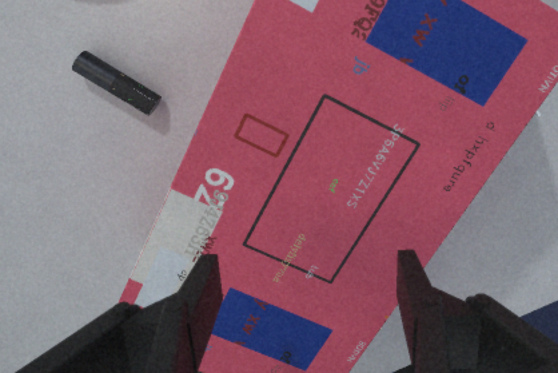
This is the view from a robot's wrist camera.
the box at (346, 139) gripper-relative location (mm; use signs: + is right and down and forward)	[+15, -35, +47]
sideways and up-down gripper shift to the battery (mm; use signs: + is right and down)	[-118, -42]
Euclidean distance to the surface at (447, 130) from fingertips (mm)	84
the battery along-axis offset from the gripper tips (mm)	131
